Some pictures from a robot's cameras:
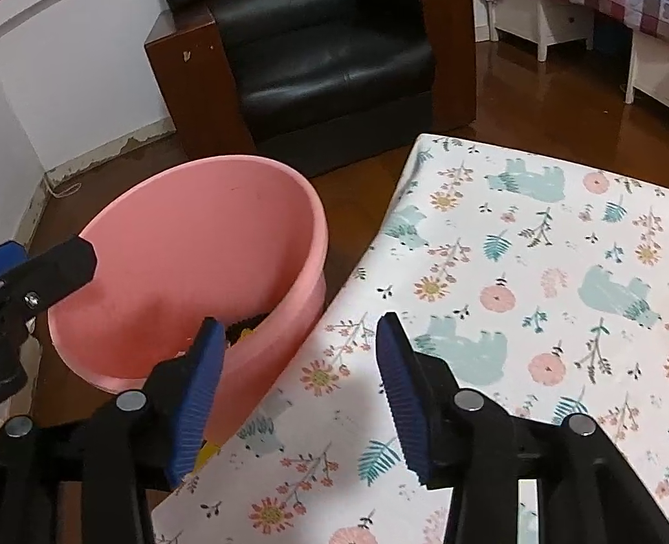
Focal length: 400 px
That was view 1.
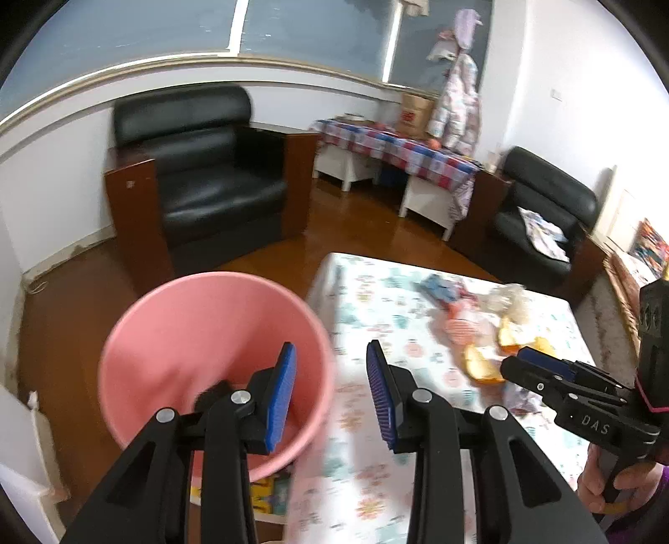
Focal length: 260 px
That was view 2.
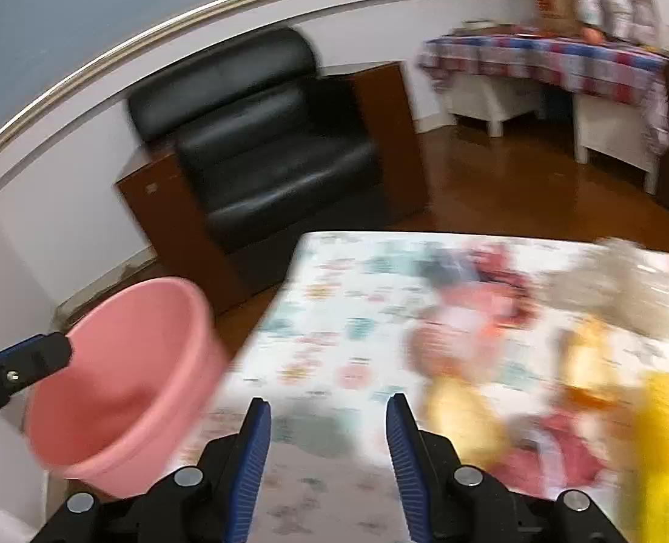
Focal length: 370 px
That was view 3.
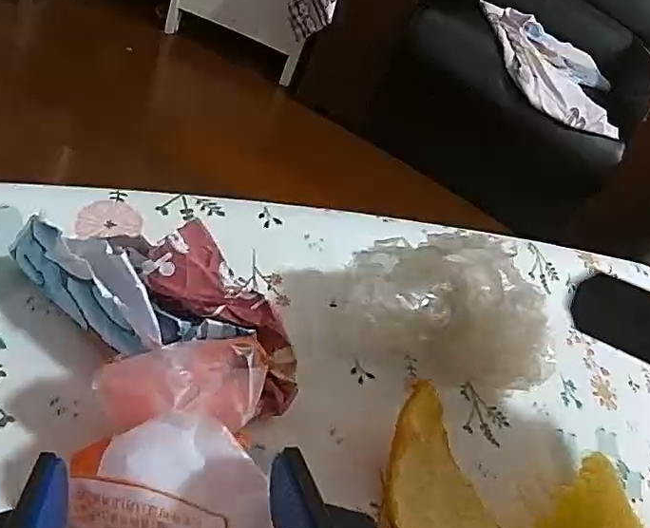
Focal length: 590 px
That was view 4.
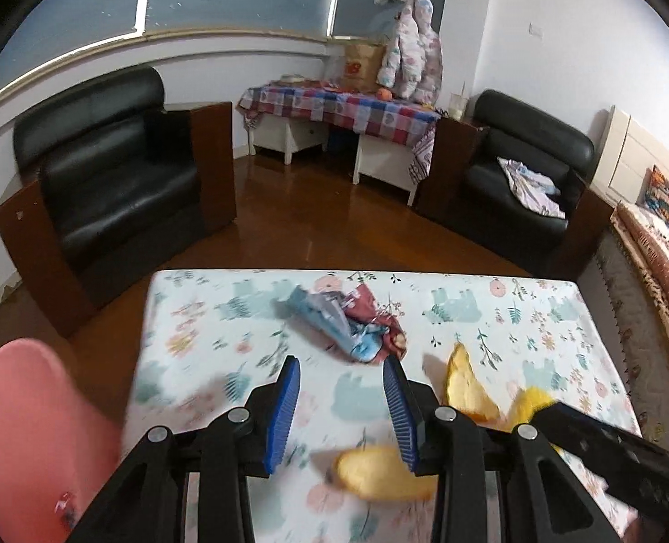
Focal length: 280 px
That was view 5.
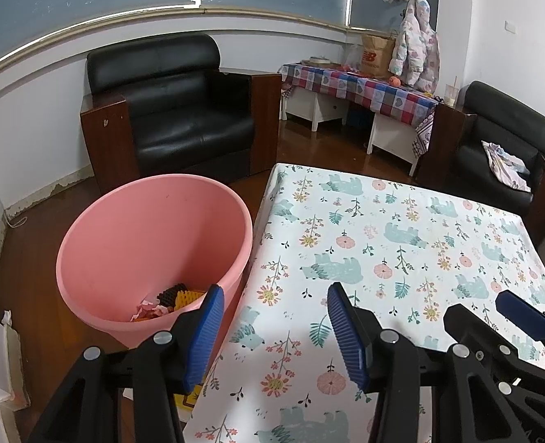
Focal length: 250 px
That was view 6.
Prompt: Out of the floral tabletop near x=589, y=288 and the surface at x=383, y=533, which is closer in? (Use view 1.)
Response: the surface at x=383, y=533

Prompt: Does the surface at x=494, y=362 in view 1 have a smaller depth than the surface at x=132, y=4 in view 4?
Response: yep

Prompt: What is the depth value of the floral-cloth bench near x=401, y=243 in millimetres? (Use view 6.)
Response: 295 millimetres

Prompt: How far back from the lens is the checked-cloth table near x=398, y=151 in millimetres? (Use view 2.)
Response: 1478 millimetres

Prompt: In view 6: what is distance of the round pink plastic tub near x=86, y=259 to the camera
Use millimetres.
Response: 247 millimetres

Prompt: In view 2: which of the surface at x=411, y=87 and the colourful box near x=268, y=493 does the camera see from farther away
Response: the surface at x=411, y=87

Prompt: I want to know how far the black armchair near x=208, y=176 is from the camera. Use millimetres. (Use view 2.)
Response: 1001 millimetres

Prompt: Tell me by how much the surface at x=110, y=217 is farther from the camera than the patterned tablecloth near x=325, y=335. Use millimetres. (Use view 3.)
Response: 1255 millimetres

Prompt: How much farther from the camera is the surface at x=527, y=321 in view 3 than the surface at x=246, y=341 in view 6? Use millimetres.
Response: 50 millimetres

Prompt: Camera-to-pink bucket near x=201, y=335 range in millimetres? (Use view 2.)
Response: 302 millimetres

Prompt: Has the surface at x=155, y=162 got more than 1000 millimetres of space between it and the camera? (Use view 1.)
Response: yep

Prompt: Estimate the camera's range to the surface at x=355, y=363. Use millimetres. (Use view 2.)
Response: 257 millimetres

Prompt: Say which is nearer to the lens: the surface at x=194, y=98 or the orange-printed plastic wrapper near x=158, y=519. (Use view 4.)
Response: the orange-printed plastic wrapper near x=158, y=519

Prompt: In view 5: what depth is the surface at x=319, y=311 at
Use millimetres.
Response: 198 millimetres

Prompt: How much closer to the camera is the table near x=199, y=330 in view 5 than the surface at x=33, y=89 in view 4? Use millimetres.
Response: 899 millimetres

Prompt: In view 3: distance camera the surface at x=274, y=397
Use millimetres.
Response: 250 millimetres

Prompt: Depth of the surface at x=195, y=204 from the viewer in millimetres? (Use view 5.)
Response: 939 millimetres

